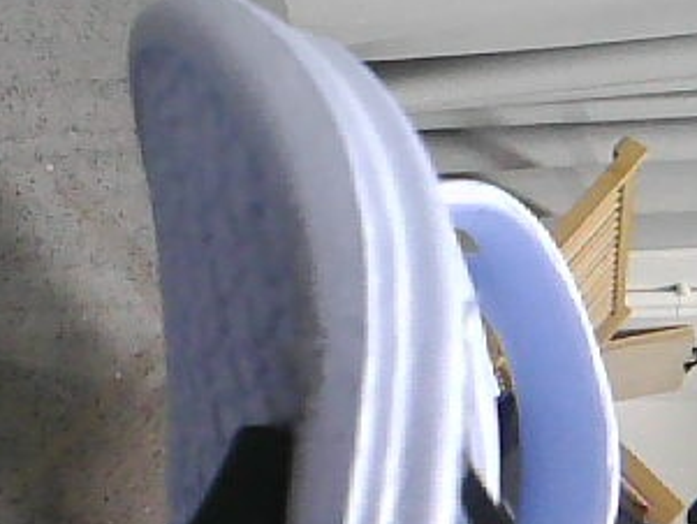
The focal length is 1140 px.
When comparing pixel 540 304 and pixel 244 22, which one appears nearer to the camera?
pixel 244 22

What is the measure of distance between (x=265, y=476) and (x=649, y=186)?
1124mm

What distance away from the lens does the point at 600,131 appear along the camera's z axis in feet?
3.549

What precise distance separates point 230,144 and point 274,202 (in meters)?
0.016

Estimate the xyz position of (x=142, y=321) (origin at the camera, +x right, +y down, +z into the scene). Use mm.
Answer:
(-99, 28, 549)

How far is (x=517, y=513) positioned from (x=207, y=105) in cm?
12.9

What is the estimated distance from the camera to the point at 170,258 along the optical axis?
0.150m

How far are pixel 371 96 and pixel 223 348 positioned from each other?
0.035 metres

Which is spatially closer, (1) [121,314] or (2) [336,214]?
(2) [336,214]

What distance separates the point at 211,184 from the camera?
0.131 m

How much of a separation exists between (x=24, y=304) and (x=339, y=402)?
357 mm

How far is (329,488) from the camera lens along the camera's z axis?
91 mm

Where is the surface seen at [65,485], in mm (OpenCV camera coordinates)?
(-112, 88, 459)

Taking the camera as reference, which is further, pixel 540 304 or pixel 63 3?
pixel 63 3

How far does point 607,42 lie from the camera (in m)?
0.937

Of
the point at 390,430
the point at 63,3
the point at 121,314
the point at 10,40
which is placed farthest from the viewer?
the point at 121,314

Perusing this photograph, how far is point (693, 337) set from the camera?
1607mm

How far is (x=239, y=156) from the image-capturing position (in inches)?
4.78

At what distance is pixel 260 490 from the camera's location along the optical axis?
0.100 m

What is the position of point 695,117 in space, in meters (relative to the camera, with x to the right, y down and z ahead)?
(0.320, -0.133, 1.046)

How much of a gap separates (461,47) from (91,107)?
19.82 inches

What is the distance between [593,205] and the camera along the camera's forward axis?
38.23 inches

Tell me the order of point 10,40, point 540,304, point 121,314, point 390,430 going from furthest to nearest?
point 121,314 > point 10,40 > point 540,304 > point 390,430
